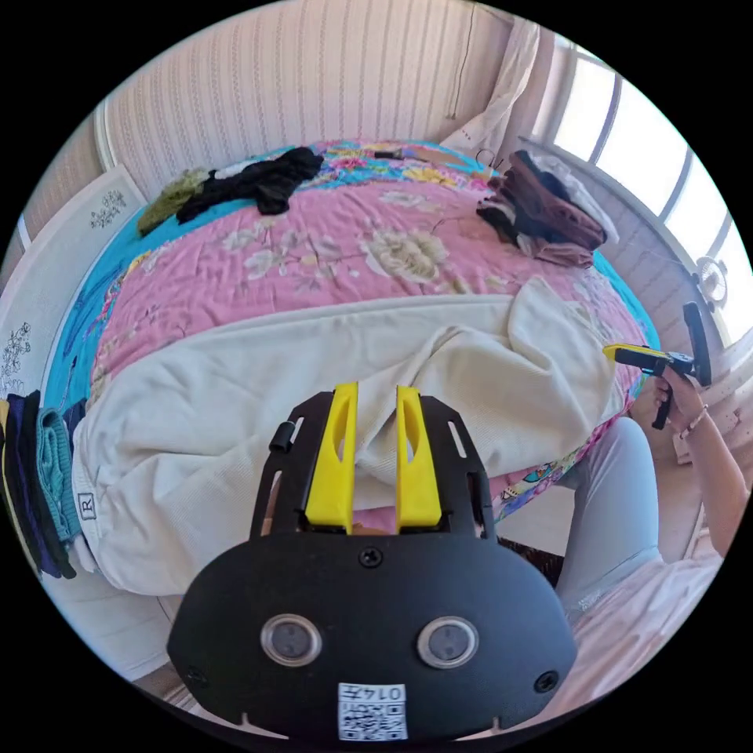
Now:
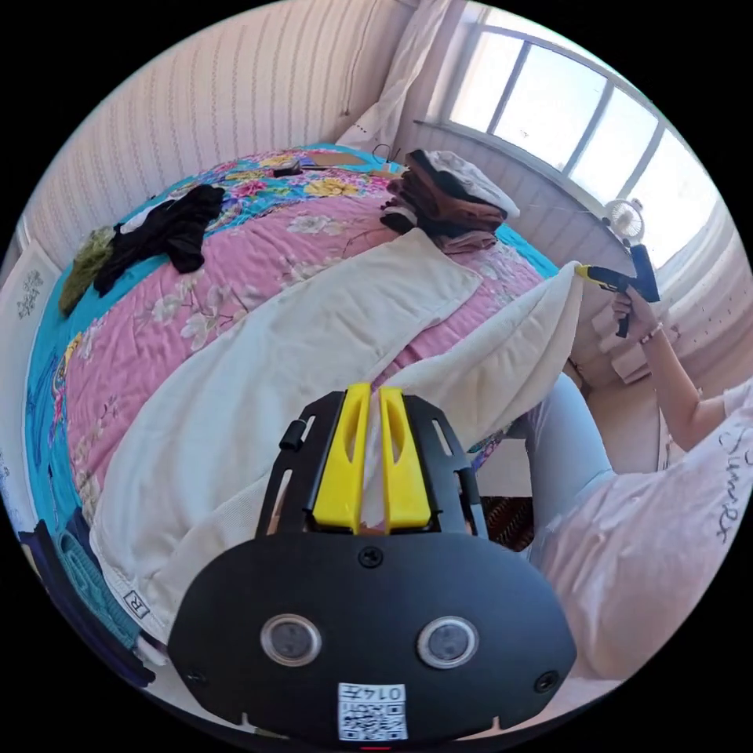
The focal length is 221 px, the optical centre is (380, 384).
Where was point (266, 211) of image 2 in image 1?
[361, 182]
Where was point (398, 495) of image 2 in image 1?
moved
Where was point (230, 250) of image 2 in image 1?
[317, 205]
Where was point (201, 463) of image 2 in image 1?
[210, 385]
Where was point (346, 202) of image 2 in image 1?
[443, 190]
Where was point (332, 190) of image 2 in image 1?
[431, 178]
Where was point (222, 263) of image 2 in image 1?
[305, 214]
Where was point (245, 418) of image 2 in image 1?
[274, 354]
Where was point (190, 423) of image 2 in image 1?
[217, 343]
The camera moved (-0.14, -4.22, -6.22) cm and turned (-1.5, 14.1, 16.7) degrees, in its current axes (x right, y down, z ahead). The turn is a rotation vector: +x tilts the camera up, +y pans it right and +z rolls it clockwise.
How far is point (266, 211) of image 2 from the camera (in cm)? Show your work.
Same point in image 1: (361, 182)
Lens distortion: too large to triangulate
Estimated depth ≈ 50.6 cm
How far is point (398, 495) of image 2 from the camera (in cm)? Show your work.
Same point in image 1: it moved, so can't triangulate
Estimated depth ≈ 6.7 cm
